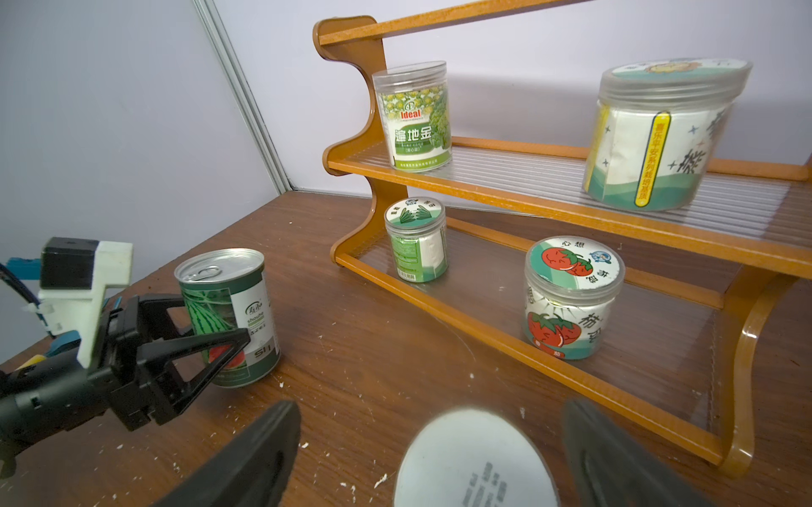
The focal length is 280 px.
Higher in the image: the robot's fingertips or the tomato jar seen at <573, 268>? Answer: The tomato jar seen at <573, 268>
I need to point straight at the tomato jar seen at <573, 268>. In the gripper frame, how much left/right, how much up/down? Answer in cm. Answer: Right: 14.0 centimetres; down: 3.8 centimetres
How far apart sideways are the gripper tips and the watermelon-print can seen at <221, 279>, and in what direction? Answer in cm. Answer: Left: 19.1 centimetres
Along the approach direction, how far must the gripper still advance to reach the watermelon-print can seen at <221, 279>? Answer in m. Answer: 0.170 metres
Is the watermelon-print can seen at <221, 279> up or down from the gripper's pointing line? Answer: Down
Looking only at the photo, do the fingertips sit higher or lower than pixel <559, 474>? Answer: Higher
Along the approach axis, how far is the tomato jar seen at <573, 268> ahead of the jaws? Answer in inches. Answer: 6.5 inches
